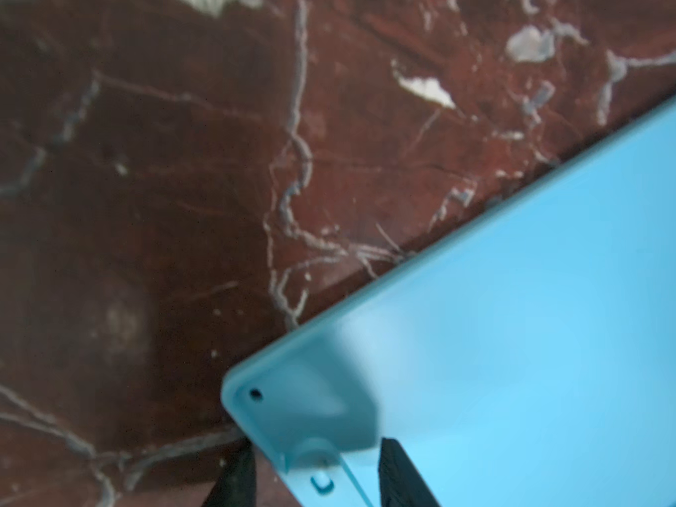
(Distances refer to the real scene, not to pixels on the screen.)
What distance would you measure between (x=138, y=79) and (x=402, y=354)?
0.086 meters

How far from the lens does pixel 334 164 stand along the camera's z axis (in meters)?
0.077

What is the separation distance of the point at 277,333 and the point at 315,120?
0.049 meters

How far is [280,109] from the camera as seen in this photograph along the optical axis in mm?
71

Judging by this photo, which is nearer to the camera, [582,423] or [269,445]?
[269,445]

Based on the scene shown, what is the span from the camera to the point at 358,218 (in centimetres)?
8.3

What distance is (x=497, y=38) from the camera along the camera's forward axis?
0.263 feet

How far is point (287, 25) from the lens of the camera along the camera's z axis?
0.067m

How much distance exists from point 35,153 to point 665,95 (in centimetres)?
15.3

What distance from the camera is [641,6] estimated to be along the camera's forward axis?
8.9cm

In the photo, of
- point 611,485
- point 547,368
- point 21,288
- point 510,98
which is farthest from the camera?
point 611,485

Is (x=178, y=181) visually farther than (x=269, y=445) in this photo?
No

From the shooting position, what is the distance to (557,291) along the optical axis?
0.104 metres

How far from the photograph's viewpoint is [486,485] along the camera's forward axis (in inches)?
4.76

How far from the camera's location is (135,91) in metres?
0.062

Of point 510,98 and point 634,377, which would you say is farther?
point 634,377

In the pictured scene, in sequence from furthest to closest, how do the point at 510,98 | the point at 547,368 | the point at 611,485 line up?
the point at 611,485, the point at 547,368, the point at 510,98

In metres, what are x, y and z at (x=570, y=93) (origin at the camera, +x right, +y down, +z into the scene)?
(0.058, -0.038, 0.090)

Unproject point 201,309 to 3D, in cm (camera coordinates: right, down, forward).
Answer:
(-3.3, 1.2, 7.7)

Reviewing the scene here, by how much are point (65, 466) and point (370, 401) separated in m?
0.080

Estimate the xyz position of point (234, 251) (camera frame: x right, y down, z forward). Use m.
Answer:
(-0.024, 0.000, 0.076)

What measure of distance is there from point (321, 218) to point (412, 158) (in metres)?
0.026
